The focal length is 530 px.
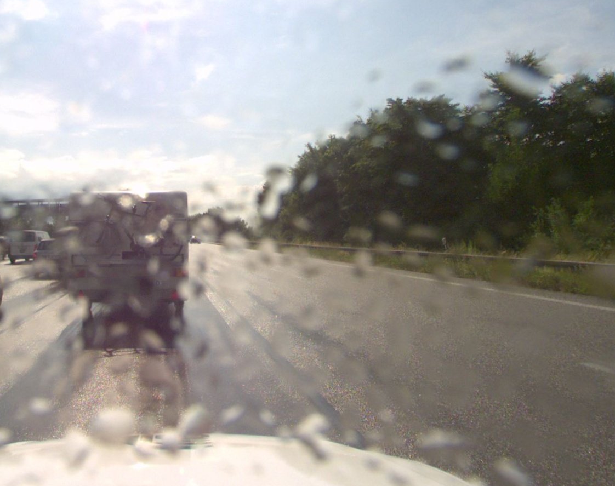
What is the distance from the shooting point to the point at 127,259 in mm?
8405

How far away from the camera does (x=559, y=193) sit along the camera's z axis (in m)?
25.1

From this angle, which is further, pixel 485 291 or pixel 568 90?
pixel 568 90

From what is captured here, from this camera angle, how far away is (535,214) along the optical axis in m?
24.5

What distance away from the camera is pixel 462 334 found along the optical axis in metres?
8.90

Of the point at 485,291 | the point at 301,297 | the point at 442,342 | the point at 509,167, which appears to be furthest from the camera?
the point at 509,167

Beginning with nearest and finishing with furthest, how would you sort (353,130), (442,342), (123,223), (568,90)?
(442,342) < (123,223) < (568,90) < (353,130)

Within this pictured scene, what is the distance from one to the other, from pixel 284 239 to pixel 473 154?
3098cm

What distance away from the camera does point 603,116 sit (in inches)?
1086

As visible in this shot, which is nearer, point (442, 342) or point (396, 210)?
point (442, 342)

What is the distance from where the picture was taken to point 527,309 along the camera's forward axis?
11.7 m

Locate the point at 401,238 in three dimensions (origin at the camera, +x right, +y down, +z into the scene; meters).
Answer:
(4.75, -0.28, 32.19)

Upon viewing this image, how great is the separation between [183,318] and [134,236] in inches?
65.1

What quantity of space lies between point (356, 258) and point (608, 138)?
1194cm

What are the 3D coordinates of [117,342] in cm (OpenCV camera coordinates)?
(-269, 142, 716)

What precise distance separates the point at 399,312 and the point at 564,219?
13.0 m

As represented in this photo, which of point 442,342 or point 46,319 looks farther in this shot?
point 46,319

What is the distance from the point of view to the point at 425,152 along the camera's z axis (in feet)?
98.5

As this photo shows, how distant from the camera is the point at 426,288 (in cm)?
1604

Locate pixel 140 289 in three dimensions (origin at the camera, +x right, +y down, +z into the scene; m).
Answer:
(-2.94, 0.82, 8.94)

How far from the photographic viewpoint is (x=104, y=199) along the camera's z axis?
843cm

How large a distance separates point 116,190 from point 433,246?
20.7 metres

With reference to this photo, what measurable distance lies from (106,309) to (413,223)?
81.9ft
